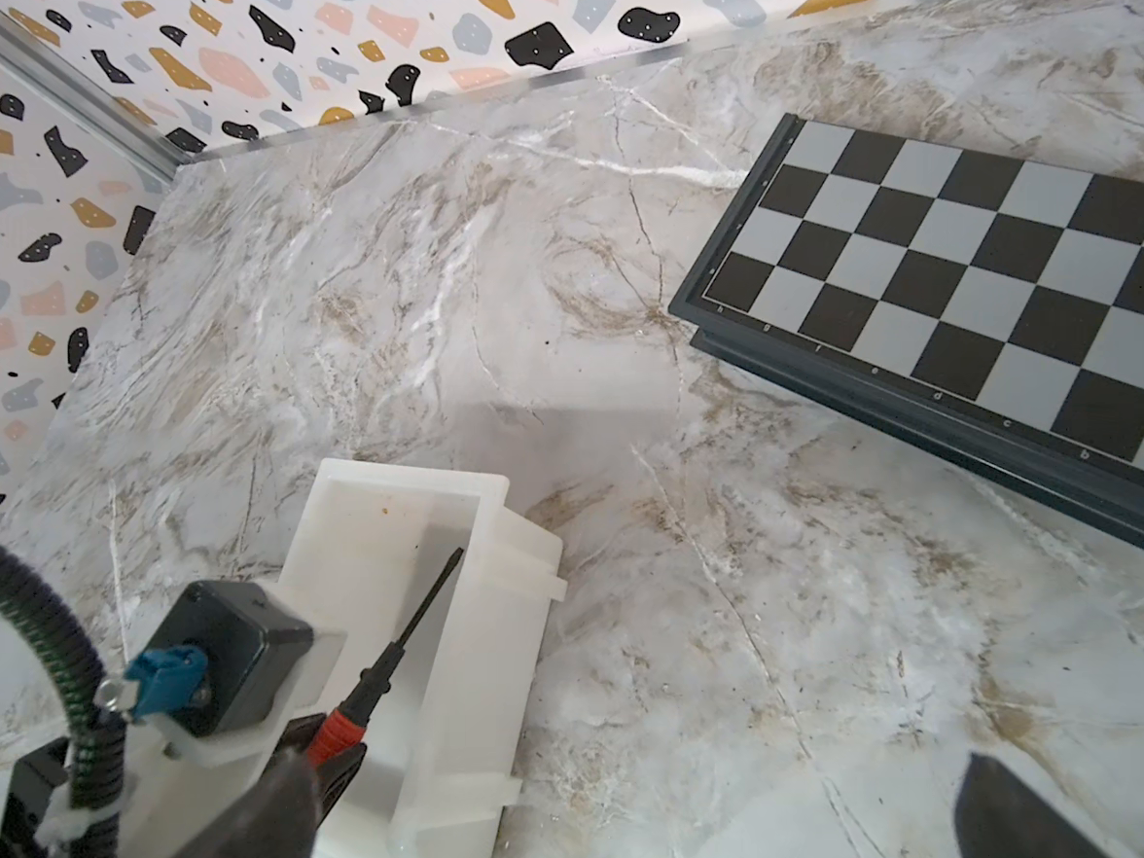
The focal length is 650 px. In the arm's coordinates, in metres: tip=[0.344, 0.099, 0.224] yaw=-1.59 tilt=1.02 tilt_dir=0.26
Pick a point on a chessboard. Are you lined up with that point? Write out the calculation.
Chessboard: at (1032, 318)
Spot straight below the gripper: (842, 793)
Offset right in the picture ~ 0.104 m
Offset up in the picture ~ 0.158 m
Picture right, in the arm's axes = (cos(yaw), sin(yaw)) = (cos(-1.59), sin(-1.59)) = (-0.019, -1.000)
Picture up, in the arm's axes = (-sin(yaw), cos(yaw)) = (1.000, -0.019)
Move = offset right * picture right + offset up * picture up = 0.104 * (-0.019, -1.000) + 0.158 * (1.000, -0.019) = (0.156, -0.107) m
New position = tip + move = (0.344, 0.099) + (0.156, -0.107) = (0.500, -0.008) m
Distance to move = sqrt(0.156**2 + (-0.107)**2) = 0.189 m
Lined up (within 0.02 m)? 0.189 >= 0.02, so no
